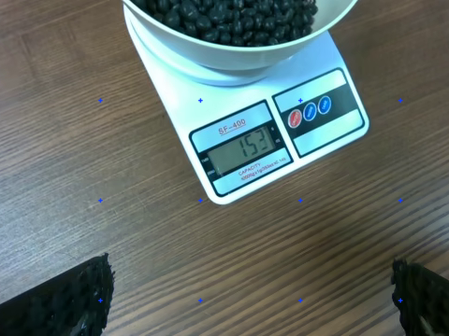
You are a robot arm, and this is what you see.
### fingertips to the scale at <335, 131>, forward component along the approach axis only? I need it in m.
0.174 metres

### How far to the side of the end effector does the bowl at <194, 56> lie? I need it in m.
0.039 metres to the left

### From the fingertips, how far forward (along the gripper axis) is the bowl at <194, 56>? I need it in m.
0.119 metres

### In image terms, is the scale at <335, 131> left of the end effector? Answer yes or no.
No

